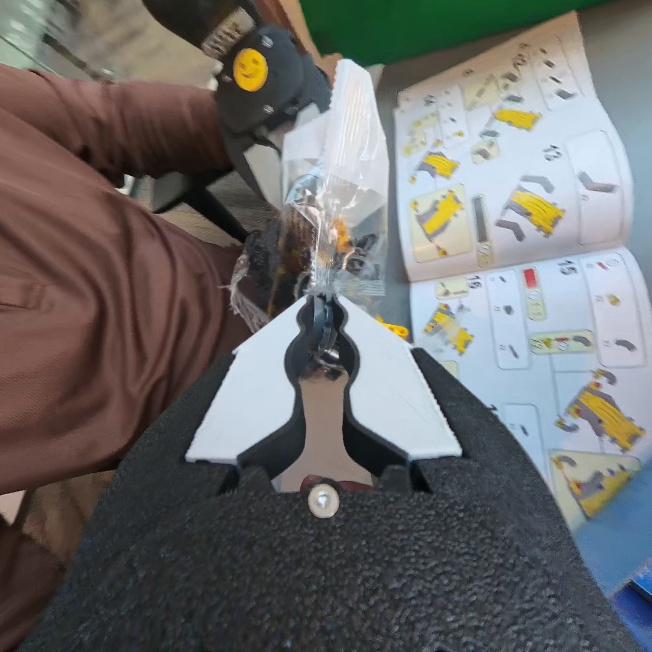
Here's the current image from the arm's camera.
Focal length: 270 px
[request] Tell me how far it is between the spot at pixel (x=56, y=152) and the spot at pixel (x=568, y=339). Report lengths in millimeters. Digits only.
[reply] 513
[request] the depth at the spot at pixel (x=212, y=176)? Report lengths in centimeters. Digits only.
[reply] 42.5
